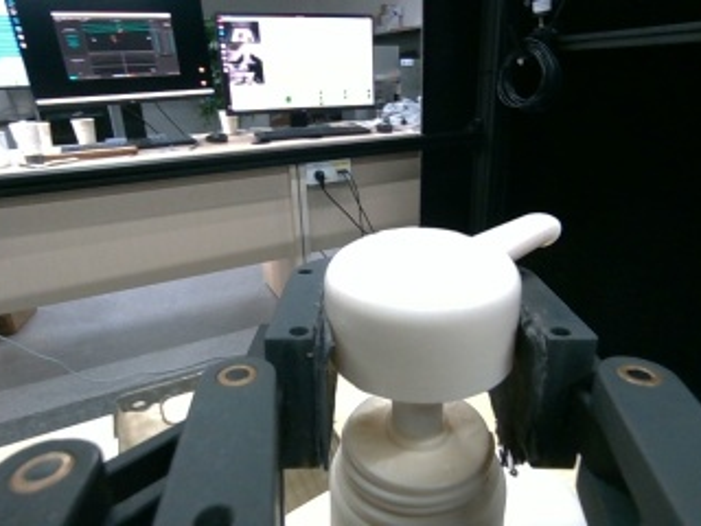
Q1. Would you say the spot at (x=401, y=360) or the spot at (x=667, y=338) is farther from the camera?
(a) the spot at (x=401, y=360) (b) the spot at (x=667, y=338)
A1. b

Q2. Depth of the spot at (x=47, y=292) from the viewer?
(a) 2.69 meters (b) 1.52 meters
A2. b

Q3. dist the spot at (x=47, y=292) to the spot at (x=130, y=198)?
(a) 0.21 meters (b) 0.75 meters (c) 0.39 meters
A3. c

